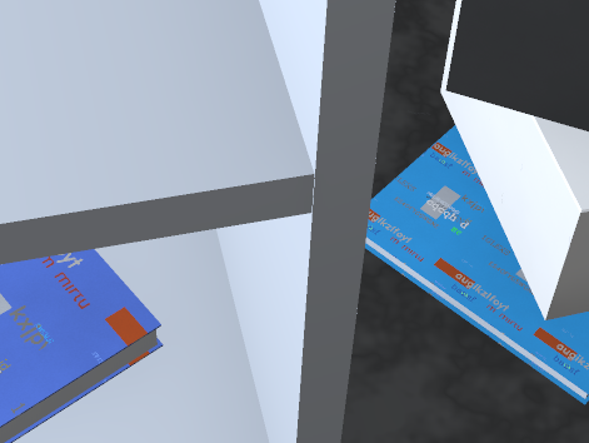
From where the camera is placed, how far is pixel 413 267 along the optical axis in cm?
61.3

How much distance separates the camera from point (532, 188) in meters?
0.580

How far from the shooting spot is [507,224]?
622mm

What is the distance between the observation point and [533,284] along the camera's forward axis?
0.602m

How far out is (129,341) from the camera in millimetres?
554

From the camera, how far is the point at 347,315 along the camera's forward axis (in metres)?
0.408

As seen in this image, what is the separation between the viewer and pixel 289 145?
0.355 m
